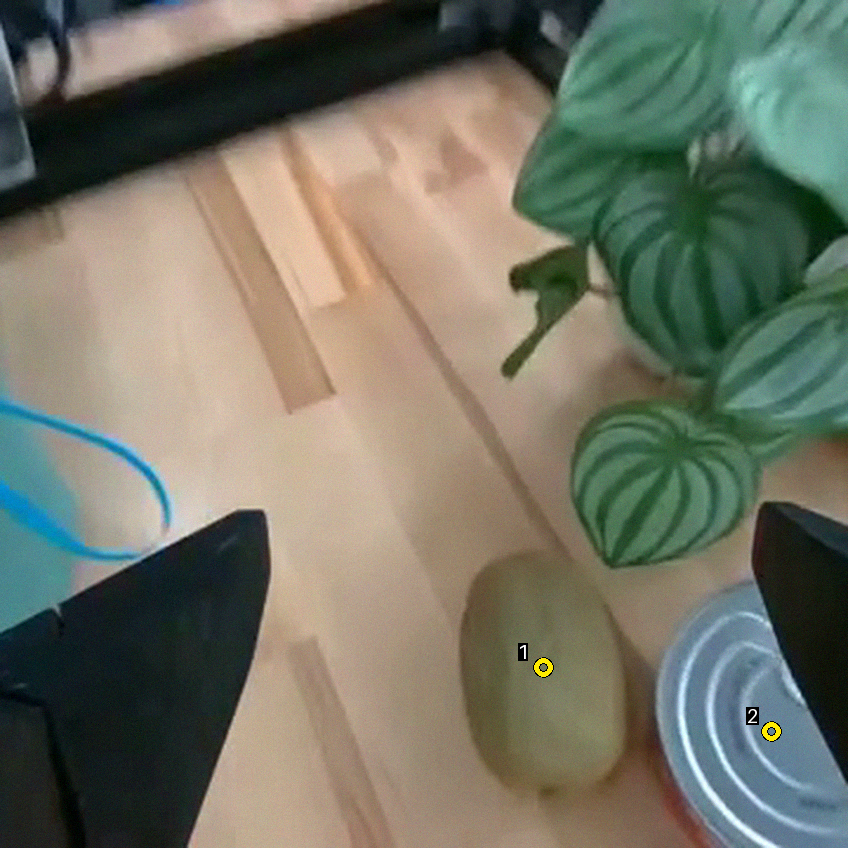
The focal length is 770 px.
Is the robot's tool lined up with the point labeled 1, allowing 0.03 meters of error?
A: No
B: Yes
A
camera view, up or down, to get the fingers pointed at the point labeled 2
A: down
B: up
A
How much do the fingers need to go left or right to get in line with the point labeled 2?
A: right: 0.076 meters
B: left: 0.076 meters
A
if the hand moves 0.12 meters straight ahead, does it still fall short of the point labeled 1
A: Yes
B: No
B
